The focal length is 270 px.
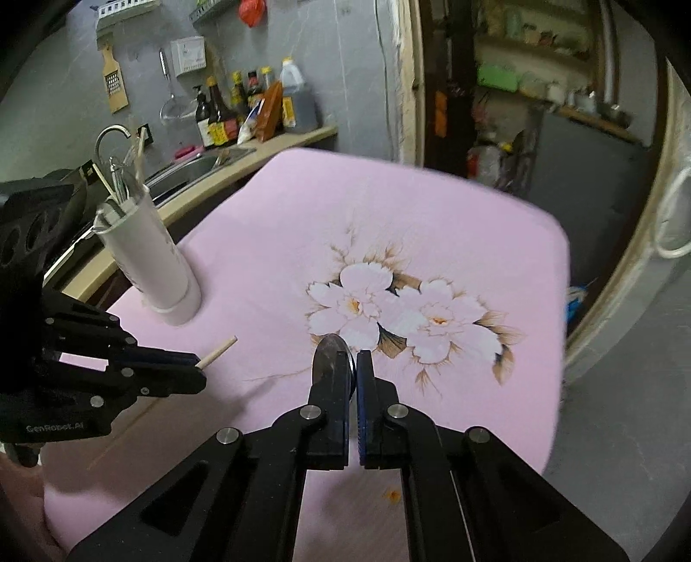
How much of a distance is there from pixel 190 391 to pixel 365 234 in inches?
9.36

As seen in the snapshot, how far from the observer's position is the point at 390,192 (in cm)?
34.1

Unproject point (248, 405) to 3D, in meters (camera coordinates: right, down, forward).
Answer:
(-0.072, 0.083, 0.172)

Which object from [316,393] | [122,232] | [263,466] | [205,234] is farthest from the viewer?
[205,234]

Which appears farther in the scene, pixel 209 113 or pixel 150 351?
pixel 209 113

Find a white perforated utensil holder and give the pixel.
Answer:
[147,259]

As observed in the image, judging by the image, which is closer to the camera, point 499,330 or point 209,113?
point 499,330

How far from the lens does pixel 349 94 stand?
0.592 metres

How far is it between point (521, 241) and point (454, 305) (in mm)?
138

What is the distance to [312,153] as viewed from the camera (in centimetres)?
40.8

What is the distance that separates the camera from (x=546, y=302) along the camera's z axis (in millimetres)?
199

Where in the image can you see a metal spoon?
[330, 350]

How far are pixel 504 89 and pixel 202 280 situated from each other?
6.047 ft

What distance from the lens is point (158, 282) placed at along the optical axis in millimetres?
206

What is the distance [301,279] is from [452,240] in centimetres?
16.8

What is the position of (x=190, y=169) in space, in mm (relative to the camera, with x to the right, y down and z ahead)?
(-540, -420, 730)

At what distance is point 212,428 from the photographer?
0.159m

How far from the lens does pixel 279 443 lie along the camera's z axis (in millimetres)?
63

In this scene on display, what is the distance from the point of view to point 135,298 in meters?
0.271
